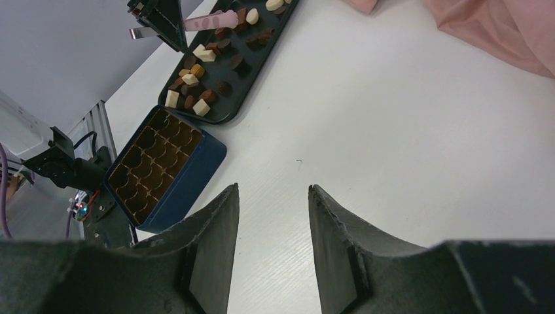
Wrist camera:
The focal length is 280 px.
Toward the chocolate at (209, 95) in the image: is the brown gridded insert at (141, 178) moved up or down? up
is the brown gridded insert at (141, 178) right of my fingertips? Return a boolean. False
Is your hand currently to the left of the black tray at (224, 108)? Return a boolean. False
